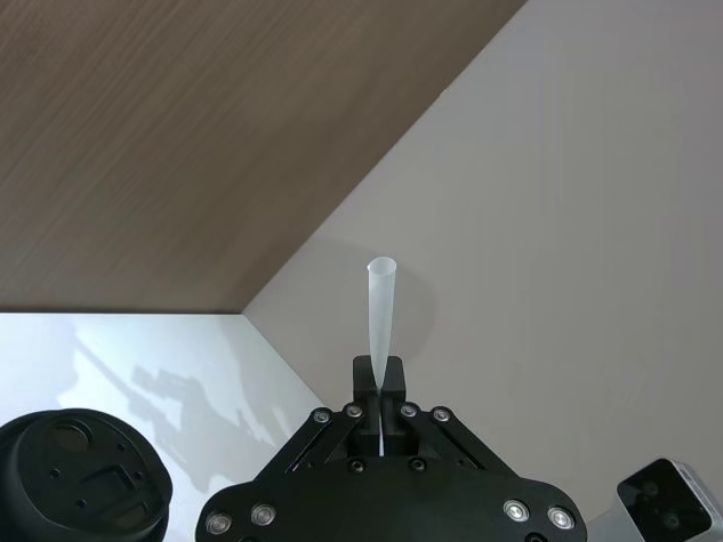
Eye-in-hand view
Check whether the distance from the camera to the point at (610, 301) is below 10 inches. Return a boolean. false
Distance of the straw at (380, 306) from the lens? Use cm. 14.9 centimeters
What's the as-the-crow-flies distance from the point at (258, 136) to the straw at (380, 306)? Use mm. 374 millimeters
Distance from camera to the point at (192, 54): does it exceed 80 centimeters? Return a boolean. false
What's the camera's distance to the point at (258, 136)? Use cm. 47.1 centimeters
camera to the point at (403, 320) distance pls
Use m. 0.734 meters
